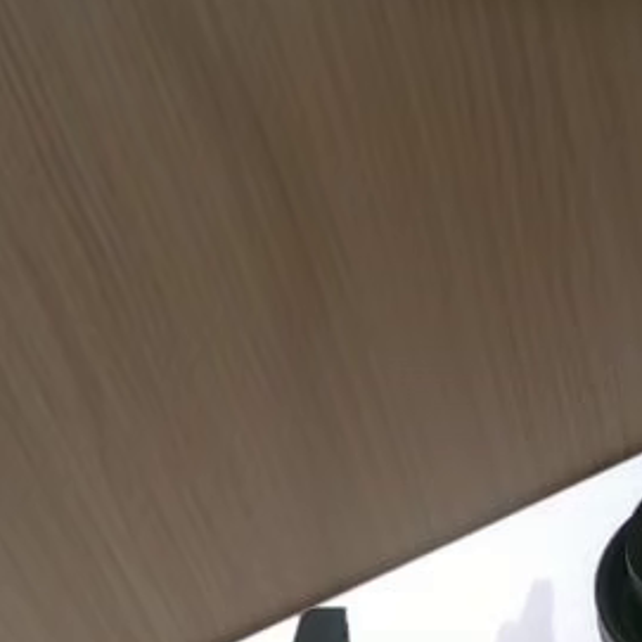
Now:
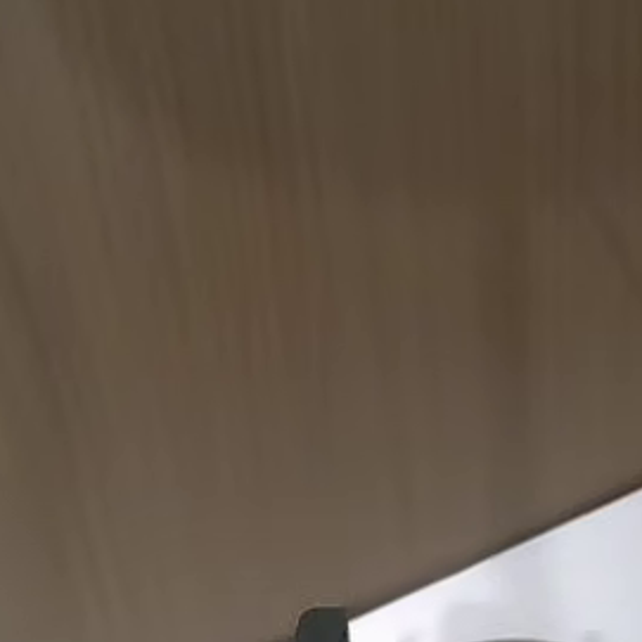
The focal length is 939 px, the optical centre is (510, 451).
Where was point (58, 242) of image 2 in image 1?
[295, 87]
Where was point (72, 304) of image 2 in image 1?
[314, 149]
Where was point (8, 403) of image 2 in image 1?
[266, 255]
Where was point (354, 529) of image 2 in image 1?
[605, 374]
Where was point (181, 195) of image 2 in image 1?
[407, 25]
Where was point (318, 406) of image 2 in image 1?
[561, 243]
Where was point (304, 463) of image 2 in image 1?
[550, 304]
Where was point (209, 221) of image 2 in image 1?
[437, 50]
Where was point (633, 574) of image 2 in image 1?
out of view
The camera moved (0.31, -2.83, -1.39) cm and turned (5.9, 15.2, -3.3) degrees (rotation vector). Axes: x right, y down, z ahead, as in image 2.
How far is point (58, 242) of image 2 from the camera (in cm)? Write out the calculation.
Match in image 1: (295, 87)
Lens distortion: small
With the camera's turn undone = (295, 87) rotated by (-5.9, -15.2, 3.3) degrees = (44, 145)
Disparity in y = 145 - 242 = -97 px
Pixels from centre = 145 - 451 = -306 px
Depth = (focal length * move down - pixels from centre * move ahead) / disparity = (939 * (-2.83) - (-306) * (-1.39)) / (-97) = (-2657.37 - 425.34) / (-97) = -3082.71 / (-97) = 31.8 cm
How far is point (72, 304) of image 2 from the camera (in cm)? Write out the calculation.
Match in image 1: (314, 149)
Lens distortion: small
With the camera's turn undone = (314, 149) rotated by (-5.9, -15.2, 3.3) degrees = (59, 211)
Disparity in y = 211 - 304 = -93 px
Pixels from centre = 211 - 451 = -240 px
Depth = (focal length * move down - pixels from centre * move ahead) / disparity = (939 * (-2.83) - (-240) * (-1.39)) / (-93) = (-2657.37 - 333.6) / (-93) = -2990.97 / (-93) = 32.2 cm
